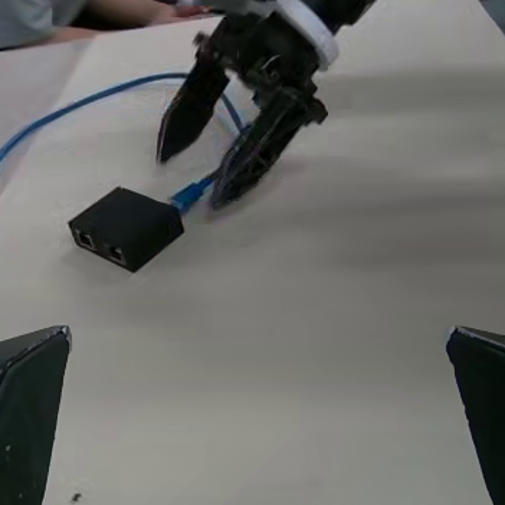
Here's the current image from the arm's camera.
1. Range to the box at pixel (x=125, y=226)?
328 millimeters
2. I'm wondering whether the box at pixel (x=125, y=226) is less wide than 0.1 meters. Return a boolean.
true
